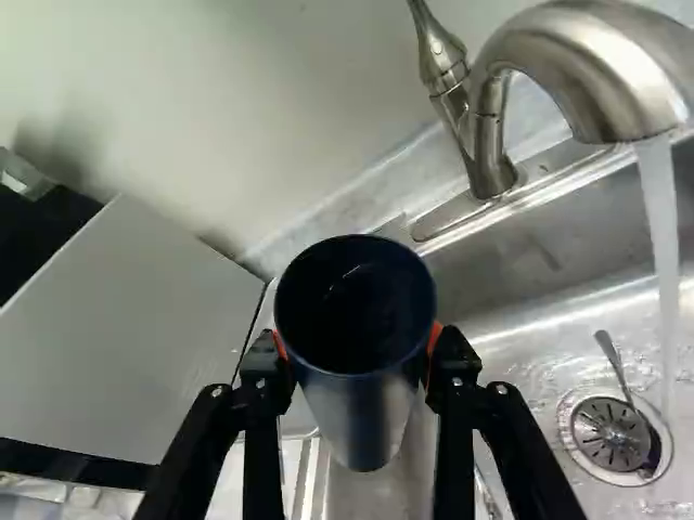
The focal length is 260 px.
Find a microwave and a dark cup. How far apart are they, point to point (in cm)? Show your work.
Microwave: at (131, 335), depth ≈ 35.4 cm
Dark cup: at (358, 408), depth ≈ 10.8 cm
Gap across the image ≈ 31.4 cm
Depth gap = 35.4 - 10.8 = 24.6 cm
Total distance = √(gap across the image² + depth gap²) = √(31.4² + 24.6²) = 39.9 cm
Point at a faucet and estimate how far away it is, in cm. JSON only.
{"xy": [585, 67], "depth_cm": 10.4}
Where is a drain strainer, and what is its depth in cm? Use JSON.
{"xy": [609, 433], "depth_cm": 31.1}
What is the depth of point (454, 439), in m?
0.098
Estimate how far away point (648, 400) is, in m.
0.302
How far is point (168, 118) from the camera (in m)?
0.397
